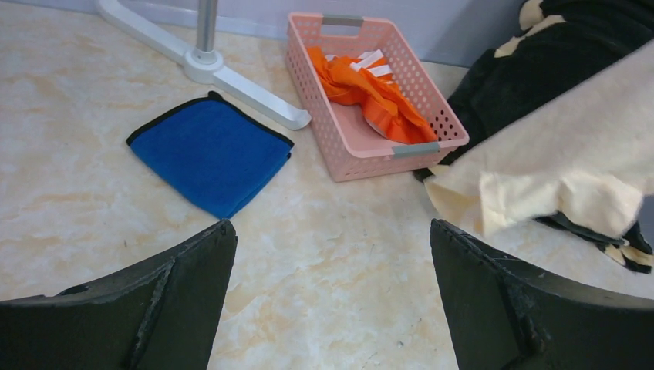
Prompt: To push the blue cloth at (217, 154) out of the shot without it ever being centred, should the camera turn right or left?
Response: right

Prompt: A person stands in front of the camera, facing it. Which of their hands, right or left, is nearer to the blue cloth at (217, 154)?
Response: right

